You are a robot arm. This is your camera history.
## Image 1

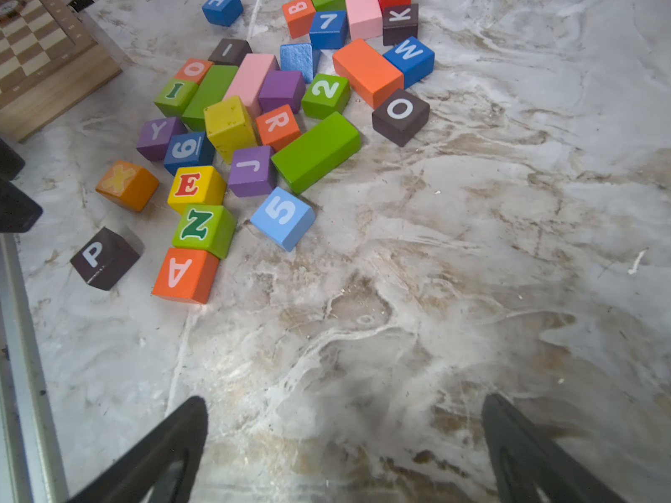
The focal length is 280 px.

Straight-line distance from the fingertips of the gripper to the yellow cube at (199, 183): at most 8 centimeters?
No.
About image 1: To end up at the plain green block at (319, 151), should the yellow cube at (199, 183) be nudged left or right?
Right.
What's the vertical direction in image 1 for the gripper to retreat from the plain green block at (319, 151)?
Down.
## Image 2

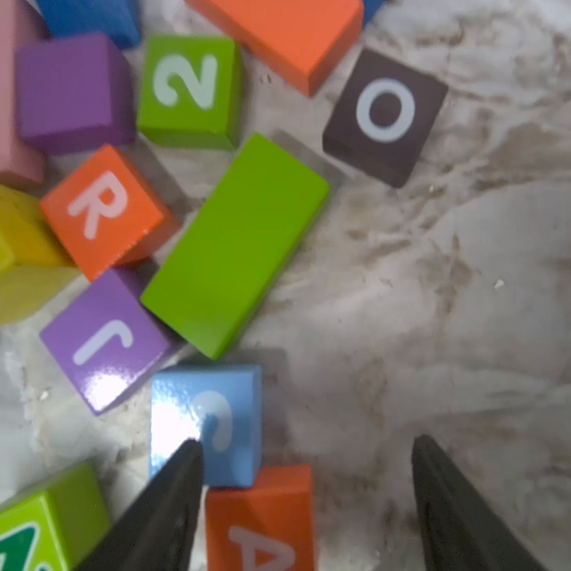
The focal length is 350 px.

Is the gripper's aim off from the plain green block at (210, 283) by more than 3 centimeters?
Yes.
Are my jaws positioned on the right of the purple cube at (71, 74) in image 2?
Yes.
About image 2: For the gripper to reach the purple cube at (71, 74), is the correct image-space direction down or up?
Up.
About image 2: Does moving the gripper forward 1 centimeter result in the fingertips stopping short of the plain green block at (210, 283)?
Yes.
